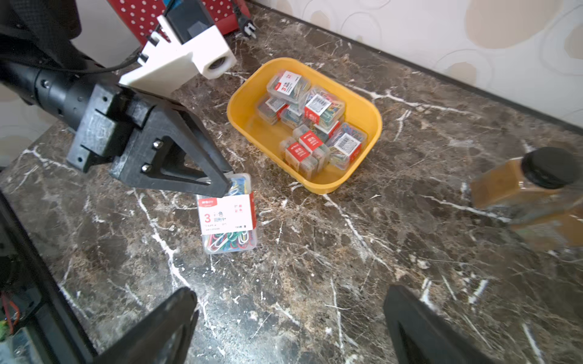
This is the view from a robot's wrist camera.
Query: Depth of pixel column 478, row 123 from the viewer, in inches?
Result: approx. 14.0 in
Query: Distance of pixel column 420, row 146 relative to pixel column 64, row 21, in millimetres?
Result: approx. 447 mm
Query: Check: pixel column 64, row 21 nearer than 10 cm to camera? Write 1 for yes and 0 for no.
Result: 0
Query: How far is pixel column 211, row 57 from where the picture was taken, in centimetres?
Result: approx. 16.3 cm
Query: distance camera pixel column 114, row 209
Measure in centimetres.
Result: approx. 39.1 cm
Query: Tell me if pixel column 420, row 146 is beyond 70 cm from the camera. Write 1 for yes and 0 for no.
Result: 0
